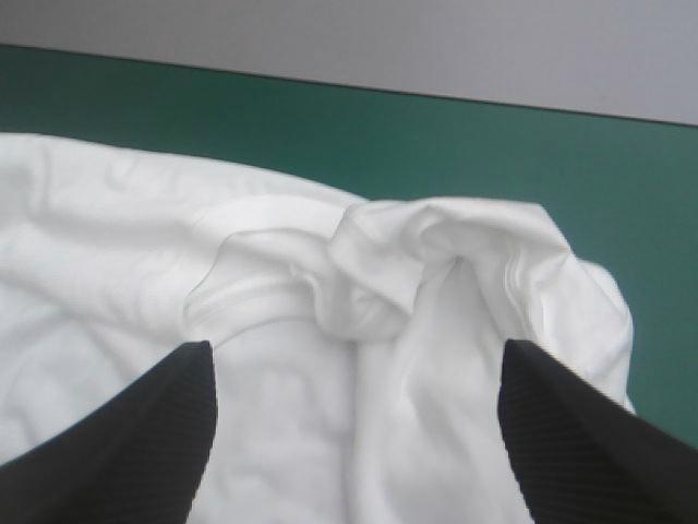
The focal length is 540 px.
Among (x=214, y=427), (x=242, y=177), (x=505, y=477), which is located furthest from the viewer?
(x=242, y=177)

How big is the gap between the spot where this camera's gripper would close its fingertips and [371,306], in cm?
17.0

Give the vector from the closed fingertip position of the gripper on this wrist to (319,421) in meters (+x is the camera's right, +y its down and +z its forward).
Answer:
(-0.017, 0.069, 0.172)

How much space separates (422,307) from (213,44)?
0.852 ft

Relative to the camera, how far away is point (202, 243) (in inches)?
12.66

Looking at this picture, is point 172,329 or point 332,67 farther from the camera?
point 332,67

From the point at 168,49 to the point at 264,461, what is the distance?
1.001 feet

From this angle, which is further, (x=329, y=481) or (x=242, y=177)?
(x=242, y=177)

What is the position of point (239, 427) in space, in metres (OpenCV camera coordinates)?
(-0.061, 0.106, 0.302)

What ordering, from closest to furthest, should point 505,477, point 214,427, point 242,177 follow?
point 214,427
point 505,477
point 242,177

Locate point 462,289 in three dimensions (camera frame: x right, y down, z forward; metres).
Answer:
(0.063, 0.029, 0.297)

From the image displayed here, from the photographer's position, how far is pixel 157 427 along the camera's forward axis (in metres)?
0.09

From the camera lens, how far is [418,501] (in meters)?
0.27

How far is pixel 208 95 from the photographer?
1.295 ft

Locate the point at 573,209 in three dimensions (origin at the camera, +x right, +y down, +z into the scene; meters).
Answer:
(0.134, -0.017, 0.323)

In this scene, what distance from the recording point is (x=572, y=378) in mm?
100

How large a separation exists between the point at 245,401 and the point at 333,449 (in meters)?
0.06

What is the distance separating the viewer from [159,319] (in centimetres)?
31.2

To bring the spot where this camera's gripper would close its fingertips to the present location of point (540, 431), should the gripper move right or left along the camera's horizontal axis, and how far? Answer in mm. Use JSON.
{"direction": "right", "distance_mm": 34}

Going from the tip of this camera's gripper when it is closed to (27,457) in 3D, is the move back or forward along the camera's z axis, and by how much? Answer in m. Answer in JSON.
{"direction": "back", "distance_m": 0.047}

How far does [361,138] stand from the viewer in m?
0.36

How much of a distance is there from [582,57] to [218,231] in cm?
26.1

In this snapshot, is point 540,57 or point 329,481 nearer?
point 329,481

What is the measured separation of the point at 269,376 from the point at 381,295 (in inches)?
3.16

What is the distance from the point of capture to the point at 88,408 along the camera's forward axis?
31.7cm

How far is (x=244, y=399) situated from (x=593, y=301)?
7.64 inches

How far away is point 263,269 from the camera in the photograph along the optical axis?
0.32m
